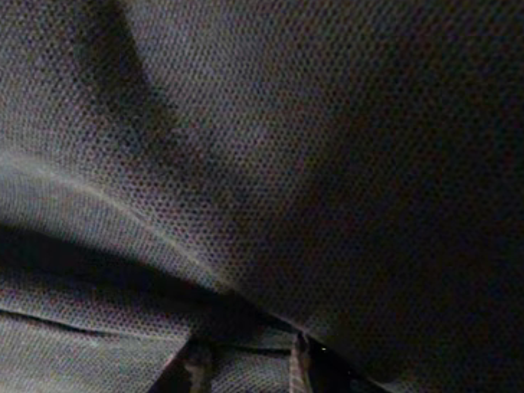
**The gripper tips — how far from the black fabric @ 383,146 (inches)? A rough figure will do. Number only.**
2

